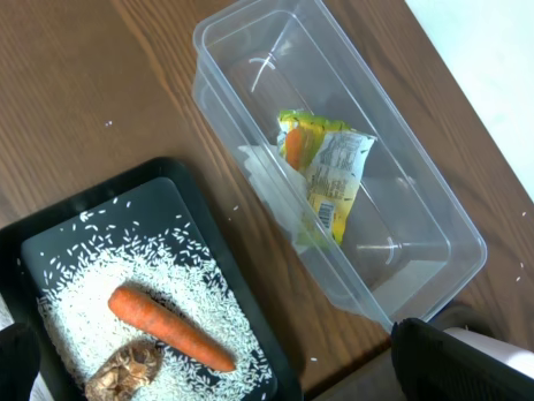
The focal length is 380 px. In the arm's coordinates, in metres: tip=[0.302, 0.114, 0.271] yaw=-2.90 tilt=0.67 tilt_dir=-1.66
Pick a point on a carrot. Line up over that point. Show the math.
Carrot: pixel (134, 305)
Going straight down, the gripper lands at: (144, 290)
Gap right in the picture ≈ -0.010 m
Gap up in the picture ≈ -0.013 m
Picture right, in the arm's axes = (cos(yaw), sin(yaw)) = (cos(-2.90), sin(-2.90)) = (-0.971, -0.239)
Picture up, in the arm's axes = (-sin(yaw), cos(yaw)) = (0.239, -0.971)
Move = gap right * picture right + gap up * picture up = -0.010 * (-0.971, -0.239) + (-0.013) * (0.239, -0.971) = (0.007, 0.015) m
New position = tip + move = (0.302, 0.114) + (0.007, 0.015) = (0.309, 0.129) m
Distance to move = sqrt(0.007^2 + 0.015^2) = 0.017 m
Lined up already (within 0.02 m)? 0.017 < 0.02, so yes
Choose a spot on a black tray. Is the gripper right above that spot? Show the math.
Black tray: pixel (18, 280)
Going straight down, the gripper lands at: (144, 290)
Gap right in the picture ≈ -0.112 m
Gap up in the picture ≈ 0.008 m
Picture right, in the arm's axes = (cos(yaw), sin(yaw)) = (cos(-2.90), sin(-2.90)) = (-0.971, -0.239)
Picture up, in the arm's axes = (-sin(yaw), cos(yaw)) = (0.239, -0.971)
Move = gap right * picture right + gap up * picture up = -0.112 * (-0.971, -0.239) + 0.008 * (0.239, -0.971) = (0.111, 0.019) m
New position = tip + move = (0.302, 0.114) + (0.111, 0.019) = (0.413, 0.133) m
Distance to move = sqrt(0.111^2 + 0.019^2) = 0.113 m
Lined up (within 0.02 m)? 0.113 >= 0.02, so no
